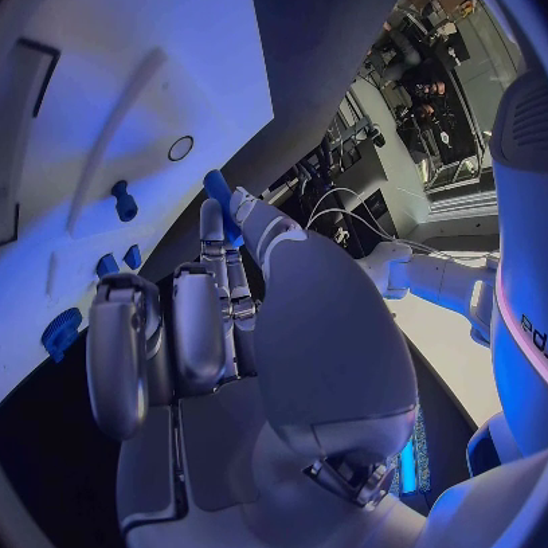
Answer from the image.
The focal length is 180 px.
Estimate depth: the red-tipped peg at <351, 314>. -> I can't spot any red-tipped peg.
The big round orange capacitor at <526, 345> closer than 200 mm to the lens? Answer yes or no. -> I don't see the big round orange capacitor anywhere in the frame.
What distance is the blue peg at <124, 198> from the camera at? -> 84 mm
